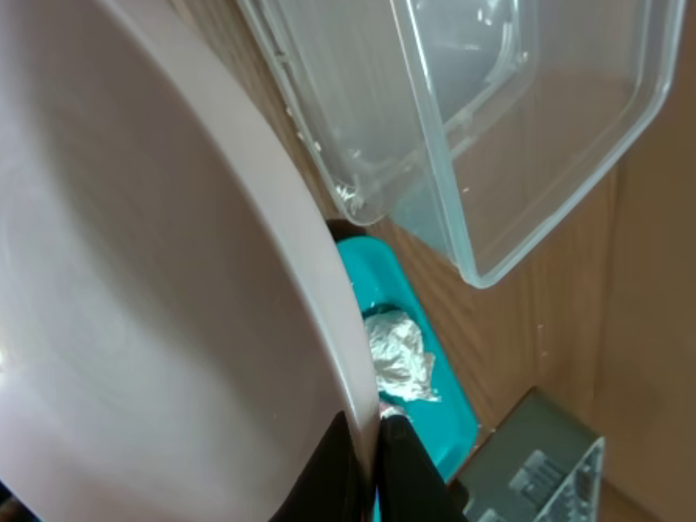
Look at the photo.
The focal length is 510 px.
I need the depth offset of pixel <636, 488> relative to pixel <690, 95>, please. (in centimeters) Round it. Write numbers in words.
Fifty-seven centimetres
Please determine whether pixel <490, 47> is closer to the camera than pixel <556, 460>. Reply YES or NO.
YES
please estimate depth for pixel <434, 137>
(in centimeters) Round it. Write numbers in words.
Eighteen centimetres
closer to camera: pixel <53, 212> or pixel <592, 482>?
Pixel <53, 212>
